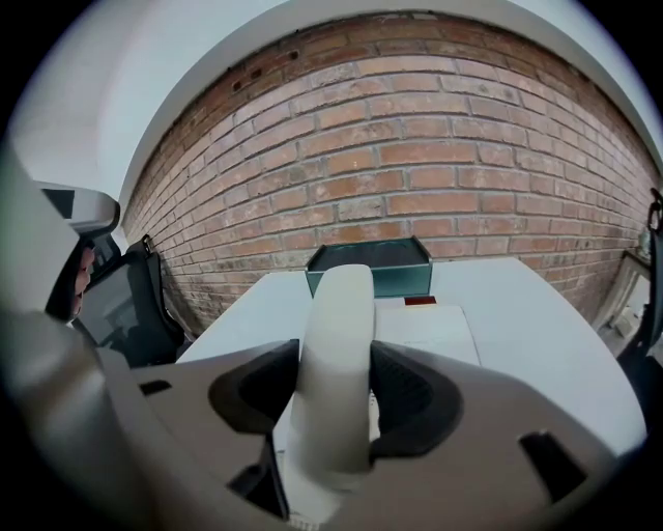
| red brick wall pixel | <414, 156> |
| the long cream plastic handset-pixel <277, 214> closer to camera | The long cream plastic handset. |
